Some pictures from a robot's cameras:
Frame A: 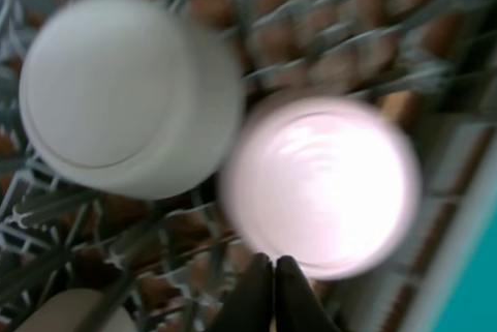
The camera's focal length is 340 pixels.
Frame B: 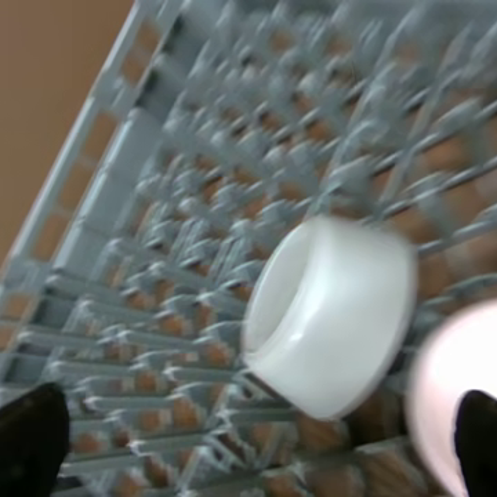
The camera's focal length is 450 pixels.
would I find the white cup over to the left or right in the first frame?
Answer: left
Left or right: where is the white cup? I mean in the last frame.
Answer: right
